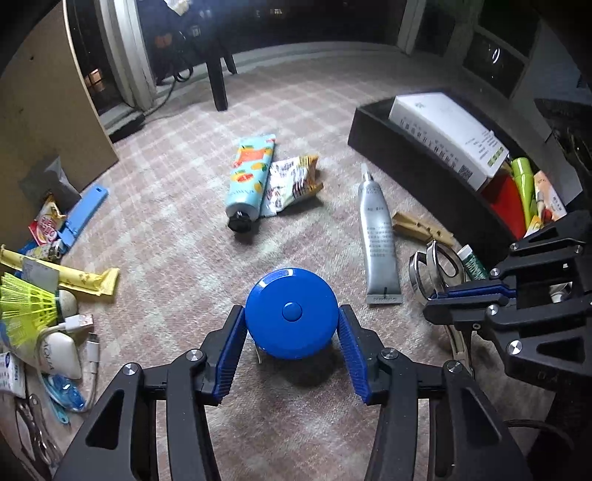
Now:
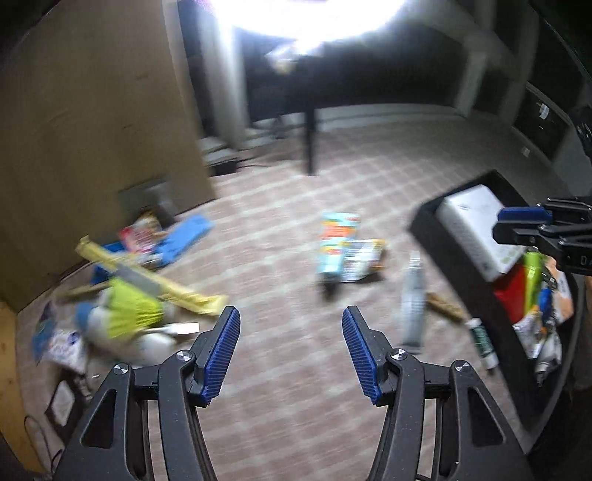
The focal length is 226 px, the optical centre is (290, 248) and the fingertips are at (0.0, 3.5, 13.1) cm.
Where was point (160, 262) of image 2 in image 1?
[62, 248]
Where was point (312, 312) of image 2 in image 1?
[225, 266]
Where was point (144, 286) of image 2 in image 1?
[47, 280]
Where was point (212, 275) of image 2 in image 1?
[107, 247]
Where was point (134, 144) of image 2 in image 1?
[26, 125]
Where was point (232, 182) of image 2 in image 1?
[135, 141]
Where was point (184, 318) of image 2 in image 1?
[83, 307]
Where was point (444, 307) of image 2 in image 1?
[421, 231]
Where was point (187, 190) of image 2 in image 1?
[87, 161]
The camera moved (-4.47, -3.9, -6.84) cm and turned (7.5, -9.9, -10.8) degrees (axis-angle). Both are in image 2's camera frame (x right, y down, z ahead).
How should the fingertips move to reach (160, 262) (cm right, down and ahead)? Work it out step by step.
In image 1: (62, 248)
Lens distortion: too large to triangulate
Depth by eye ≈ 25.3 cm
Right of the camera ≈ -16.5 cm
Down from the camera ≈ 1.7 cm
From the fingertips = (right, down, depth) − fingertips = (-16.5, 1.7, 25.3) − (0.0, 3.5, 13.1) = (-16.5, -1.8, 12.2) cm
Between the fingers? no
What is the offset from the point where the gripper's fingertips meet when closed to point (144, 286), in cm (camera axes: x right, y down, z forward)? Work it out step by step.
In image 1: (47, 280)
Lens distortion: too large to triangulate
Depth by eye ≈ 22.3 cm
Right of the camera ≈ -17.1 cm
Down from the camera ≈ 4.4 cm
From the fingertips = (right, down, depth) − fingertips = (-17.1, 4.4, 22.3) − (0.0, 3.5, 13.1) = (-17.1, 0.9, 9.2) cm
Between the fingers? no
